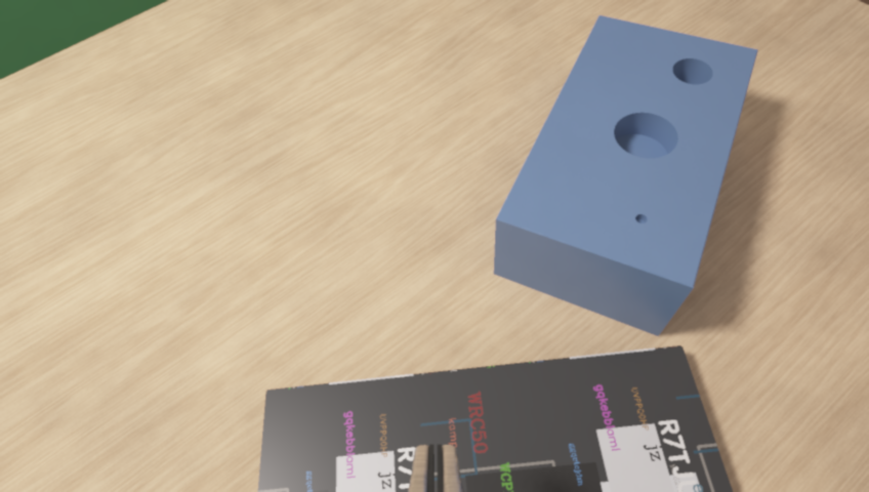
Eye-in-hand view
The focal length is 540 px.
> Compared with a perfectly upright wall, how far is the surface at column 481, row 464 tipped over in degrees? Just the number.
90
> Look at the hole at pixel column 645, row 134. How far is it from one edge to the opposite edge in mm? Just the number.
28
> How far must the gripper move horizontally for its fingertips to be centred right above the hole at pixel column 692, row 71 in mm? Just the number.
216
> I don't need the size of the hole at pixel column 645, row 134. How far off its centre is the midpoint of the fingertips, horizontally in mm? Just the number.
166
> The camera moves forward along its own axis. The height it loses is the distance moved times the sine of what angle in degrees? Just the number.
58
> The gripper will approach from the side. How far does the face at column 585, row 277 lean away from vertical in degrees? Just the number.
0
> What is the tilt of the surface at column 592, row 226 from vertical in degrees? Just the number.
90
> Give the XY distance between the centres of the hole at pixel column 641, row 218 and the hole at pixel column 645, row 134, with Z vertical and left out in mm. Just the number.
47
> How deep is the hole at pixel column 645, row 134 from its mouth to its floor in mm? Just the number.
14
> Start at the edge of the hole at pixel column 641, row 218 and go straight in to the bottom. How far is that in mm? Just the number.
3
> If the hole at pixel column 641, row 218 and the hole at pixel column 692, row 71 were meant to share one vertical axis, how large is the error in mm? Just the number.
94
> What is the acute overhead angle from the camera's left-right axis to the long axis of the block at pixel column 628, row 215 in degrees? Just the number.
64
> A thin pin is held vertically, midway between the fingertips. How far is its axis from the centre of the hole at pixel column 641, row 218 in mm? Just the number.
124
